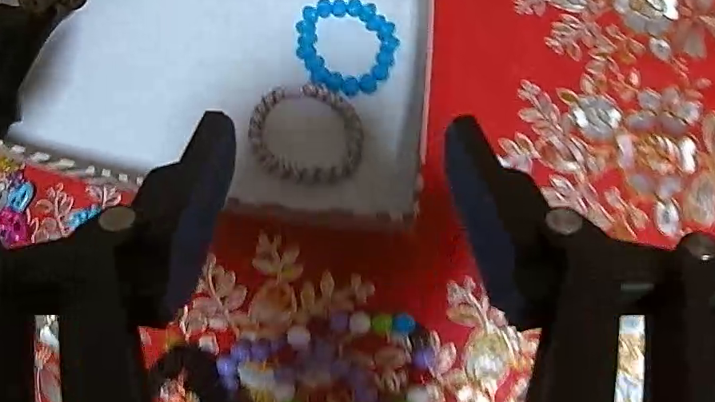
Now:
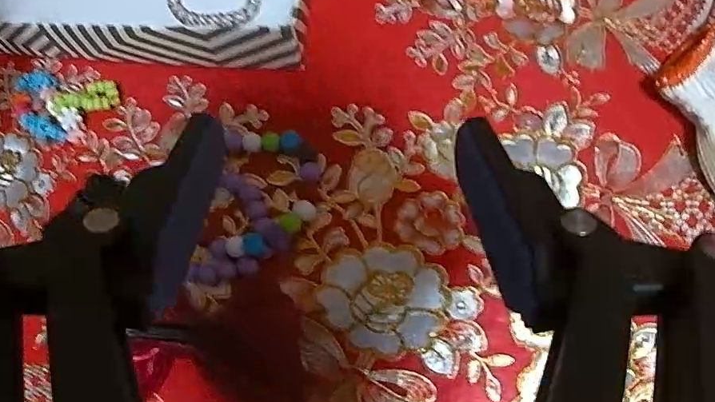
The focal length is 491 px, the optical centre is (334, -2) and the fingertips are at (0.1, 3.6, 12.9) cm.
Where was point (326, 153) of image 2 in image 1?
[439, 331]
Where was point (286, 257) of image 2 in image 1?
out of view
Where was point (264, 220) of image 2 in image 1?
out of view
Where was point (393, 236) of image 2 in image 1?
out of view
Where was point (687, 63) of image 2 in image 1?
out of view
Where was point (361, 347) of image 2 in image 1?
out of view
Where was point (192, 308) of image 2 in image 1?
out of view
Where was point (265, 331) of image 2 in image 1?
out of view
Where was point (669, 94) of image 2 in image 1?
out of view
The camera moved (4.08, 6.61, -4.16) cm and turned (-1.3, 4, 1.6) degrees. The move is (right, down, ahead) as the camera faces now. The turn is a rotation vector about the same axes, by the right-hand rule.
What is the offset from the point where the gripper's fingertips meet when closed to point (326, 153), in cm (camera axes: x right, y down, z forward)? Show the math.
Match in image 1: (439, 331)
Lens distortion: too large to triangulate
Depth by eye ~ 21.7 cm
Right of the camera ~ -0.4 cm
Down from the camera ~ 7.1 cm
From the fingertips = (right, down, depth) - fingertips = (-0.4, 7.1, 21.7) - (0.1, 3.6, 12.9) = (-0.5, 3.5, 8.8) cm
Between the fingers? no
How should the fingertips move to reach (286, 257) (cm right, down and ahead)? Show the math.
Match in image 1: out of view, so can't triangulate
Depth by eye ~ 18.6 cm
Right of the camera ~ -2.0 cm
Down from the camera ~ 10.9 cm
From the fingertips = (right, down, depth) - fingertips = (-2.0, 10.9, 18.6) - (0.1, 3.6, 12.9) = (-2.1, 7.3, 5.7) cm
Between the fingers? no
